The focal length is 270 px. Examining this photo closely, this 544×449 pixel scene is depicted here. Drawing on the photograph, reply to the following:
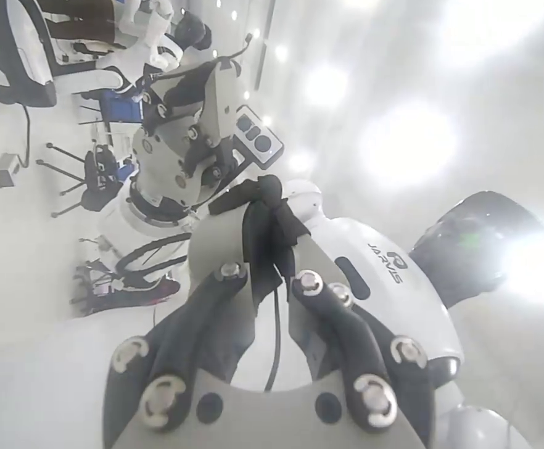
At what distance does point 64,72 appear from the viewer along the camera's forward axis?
1986 mm

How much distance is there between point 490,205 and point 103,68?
246.7 centimetres

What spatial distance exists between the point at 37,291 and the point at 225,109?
2611mm

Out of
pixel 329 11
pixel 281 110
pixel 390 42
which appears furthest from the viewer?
pixel 281 110

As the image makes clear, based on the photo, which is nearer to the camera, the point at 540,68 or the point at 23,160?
the point at 23,160

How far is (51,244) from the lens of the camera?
8.008 ft

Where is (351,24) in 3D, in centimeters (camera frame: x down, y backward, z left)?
(-296.7, -392.6, -119.0)

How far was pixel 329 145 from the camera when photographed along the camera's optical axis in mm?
4780

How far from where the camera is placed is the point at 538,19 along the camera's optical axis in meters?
2.669

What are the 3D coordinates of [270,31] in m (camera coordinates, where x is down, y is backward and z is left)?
(-3.702, -5.100, 0.024)

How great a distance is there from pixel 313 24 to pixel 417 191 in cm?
317.3

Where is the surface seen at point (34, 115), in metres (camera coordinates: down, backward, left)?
(-0.971, -2.417, 2.087)

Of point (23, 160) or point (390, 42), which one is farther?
point (390, 42)

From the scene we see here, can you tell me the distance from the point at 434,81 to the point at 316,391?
4435mm

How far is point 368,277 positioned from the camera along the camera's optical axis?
382 millimetres

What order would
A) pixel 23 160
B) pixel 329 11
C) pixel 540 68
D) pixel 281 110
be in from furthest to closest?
pixel 281 110 → pixel 329 11 → pixel 540 68 → pixel 23 160

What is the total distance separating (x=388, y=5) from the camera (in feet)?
12.088

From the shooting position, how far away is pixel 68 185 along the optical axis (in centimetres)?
294.4

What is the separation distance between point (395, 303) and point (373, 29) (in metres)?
4.810

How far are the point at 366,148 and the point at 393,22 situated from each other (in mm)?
1731

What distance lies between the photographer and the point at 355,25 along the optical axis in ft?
12.783

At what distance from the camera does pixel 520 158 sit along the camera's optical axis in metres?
2.974

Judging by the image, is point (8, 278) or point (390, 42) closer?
point (8, 278)
